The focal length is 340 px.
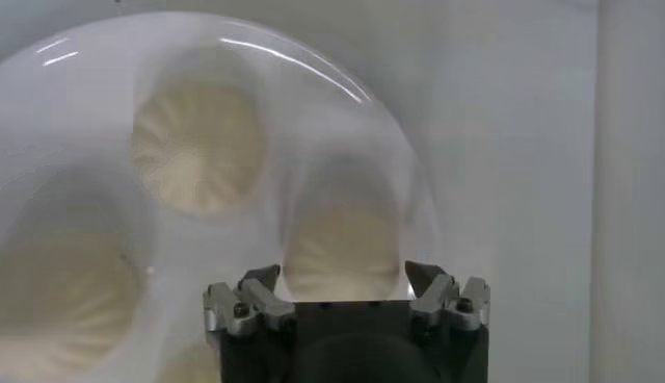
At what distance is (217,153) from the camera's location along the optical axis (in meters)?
0.22

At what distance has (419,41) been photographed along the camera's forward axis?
27.2cm

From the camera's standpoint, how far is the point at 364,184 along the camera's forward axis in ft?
0.81

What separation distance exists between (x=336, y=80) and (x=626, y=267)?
1.092 feet

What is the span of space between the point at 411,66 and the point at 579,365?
1.043 ft

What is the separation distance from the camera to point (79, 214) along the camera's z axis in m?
0.21

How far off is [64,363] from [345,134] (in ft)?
0.74

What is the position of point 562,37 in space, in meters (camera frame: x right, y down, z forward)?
(0.205, -0.144, 0.305)

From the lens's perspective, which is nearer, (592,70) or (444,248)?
(444,248)

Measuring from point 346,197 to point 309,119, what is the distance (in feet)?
0.20

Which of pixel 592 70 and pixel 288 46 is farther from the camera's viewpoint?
pixel 592 70

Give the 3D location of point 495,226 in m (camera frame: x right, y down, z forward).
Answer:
(0.138, 0.025, 0.294)

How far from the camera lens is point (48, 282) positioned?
199 millimetres

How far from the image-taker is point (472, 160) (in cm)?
28.7

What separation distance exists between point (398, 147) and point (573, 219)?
0.647ft

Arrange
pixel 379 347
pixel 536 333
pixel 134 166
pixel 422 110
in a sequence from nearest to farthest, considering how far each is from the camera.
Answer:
1. pixel 379 347
2. pixel 134 166
3. pixel 422 110
4. pixel 536 333

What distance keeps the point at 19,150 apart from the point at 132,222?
7.1cm

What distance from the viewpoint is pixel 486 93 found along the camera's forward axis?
0.29 metres

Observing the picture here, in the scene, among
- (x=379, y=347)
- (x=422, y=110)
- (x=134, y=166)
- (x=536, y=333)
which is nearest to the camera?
(x=379, y=347)

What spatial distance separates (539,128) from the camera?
30.2 centimetres

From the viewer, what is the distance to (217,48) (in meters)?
0.21

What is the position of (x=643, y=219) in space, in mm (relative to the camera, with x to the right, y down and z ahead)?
(300, 21, 329)
